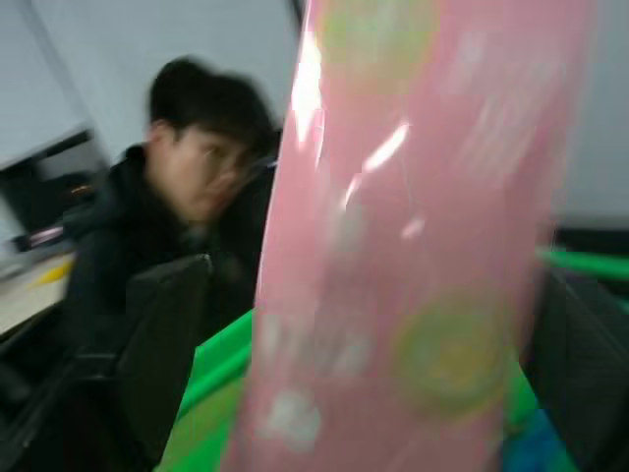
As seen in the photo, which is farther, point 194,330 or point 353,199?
point 194,330

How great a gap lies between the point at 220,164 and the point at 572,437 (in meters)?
0.598

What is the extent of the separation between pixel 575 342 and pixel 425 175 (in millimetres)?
41

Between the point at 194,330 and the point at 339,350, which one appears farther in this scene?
the point at 194,330

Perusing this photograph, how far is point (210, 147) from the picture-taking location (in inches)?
23.42

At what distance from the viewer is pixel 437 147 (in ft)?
0.221

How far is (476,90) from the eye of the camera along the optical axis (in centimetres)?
6.7

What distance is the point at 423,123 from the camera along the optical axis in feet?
0.220

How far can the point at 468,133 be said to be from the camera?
0.221 feet

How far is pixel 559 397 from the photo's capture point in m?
0.073

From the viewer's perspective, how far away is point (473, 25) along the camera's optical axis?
66 millimetres

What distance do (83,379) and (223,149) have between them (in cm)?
57.7

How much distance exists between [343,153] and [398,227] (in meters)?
0.016

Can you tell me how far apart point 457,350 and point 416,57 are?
0.169ft

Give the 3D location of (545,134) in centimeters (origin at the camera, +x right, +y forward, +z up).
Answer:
(4.3, 7.2, 1.9)

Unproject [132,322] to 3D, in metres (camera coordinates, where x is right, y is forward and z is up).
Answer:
(-0.032, 0.068, -0.015)

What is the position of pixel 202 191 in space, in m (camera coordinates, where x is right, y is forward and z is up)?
(-0.179, 0.623, 0.074)

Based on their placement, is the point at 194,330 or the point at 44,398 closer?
the point at 44,398

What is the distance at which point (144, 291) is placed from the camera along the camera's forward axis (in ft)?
0.248

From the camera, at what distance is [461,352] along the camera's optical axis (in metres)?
0.068

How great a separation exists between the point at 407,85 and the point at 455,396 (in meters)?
0.055
